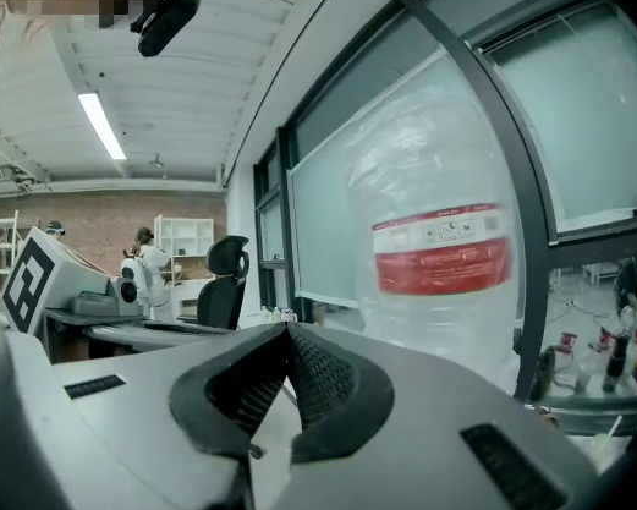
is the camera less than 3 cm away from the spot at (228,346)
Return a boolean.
false

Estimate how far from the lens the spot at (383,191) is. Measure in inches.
9.4 in

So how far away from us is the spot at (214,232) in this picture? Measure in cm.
287.9 cm

